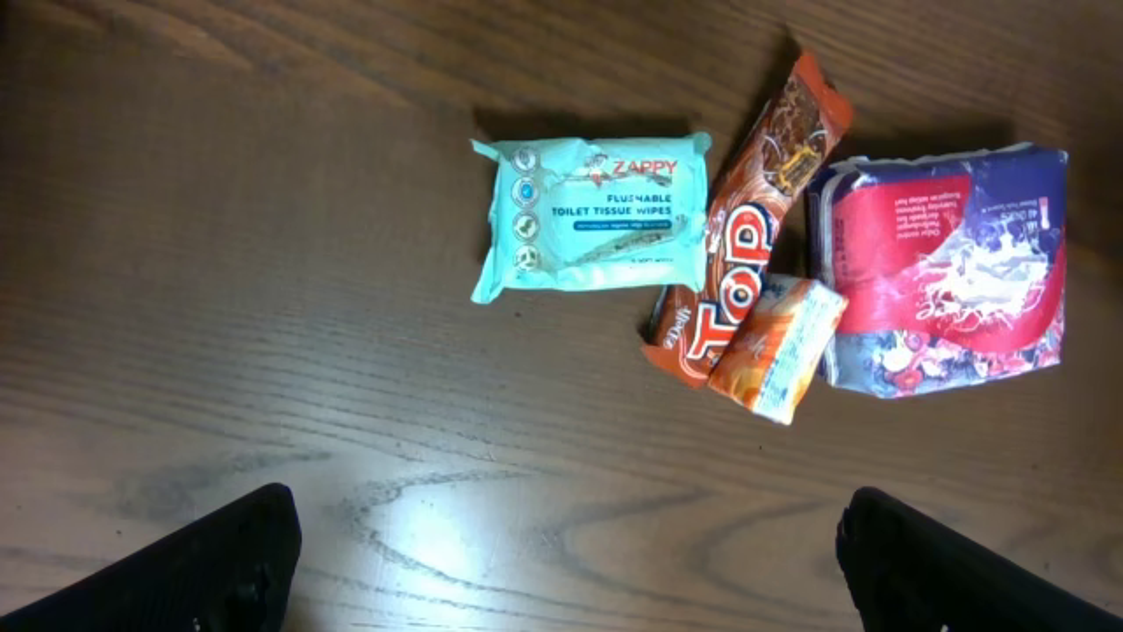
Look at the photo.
If columns are counted from the image's left edge, is the teal wipes pack's column number minus the red-brown snack packet seen at (797, 132)'s negative or positive? Answer: Negative.
Scanning the photo from top to bottom, do you reach the small orange packet seen at (762, 374) before the red-brown snack packet seen at (797, 132)? Answer: No.
If the red-brown snack packet seen at (797, 132) and the teal wipes pack traded places in a tray, with the teal wipes pack moving to where the red-brown snack packet seen at (797, 132) is, which way in the image would the teal wipes pack move, left or right? Answer: Right.
